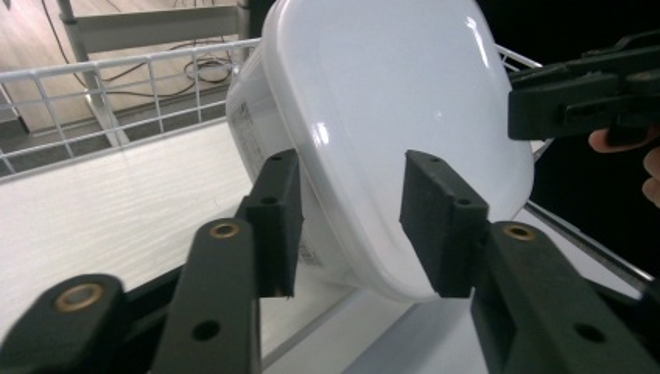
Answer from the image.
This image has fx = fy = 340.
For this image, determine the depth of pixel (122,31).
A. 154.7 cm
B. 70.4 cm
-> A.
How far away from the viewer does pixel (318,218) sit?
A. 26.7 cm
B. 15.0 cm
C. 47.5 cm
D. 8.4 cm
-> B.
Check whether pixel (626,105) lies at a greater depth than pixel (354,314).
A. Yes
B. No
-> B.
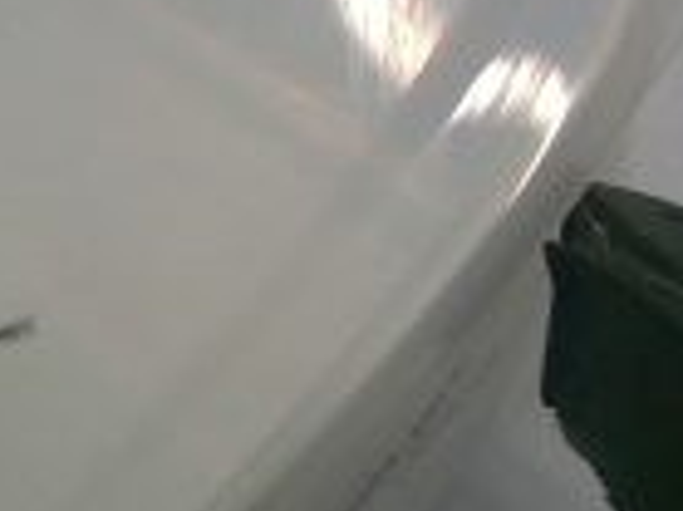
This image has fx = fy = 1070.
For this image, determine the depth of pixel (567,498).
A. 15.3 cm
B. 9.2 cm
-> A.
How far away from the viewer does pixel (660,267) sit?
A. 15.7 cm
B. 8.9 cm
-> B.
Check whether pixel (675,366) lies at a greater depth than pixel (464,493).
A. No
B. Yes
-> A.
